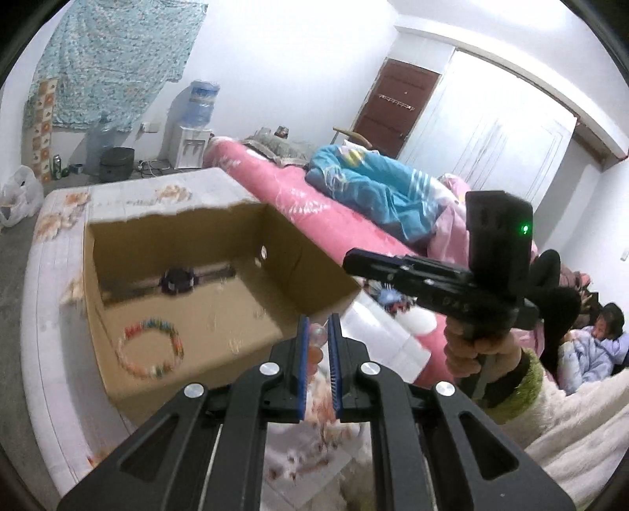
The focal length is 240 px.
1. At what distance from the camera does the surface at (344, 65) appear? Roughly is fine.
Approximately 191 cm
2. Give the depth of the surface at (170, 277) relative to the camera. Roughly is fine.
Approximately 29 cm
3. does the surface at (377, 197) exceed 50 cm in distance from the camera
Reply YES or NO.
YES
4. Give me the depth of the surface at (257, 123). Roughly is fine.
Approximately 185 cm
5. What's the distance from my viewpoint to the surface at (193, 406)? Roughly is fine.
Approximately 6 cm
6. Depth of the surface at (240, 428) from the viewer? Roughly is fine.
Approximately 6 cm
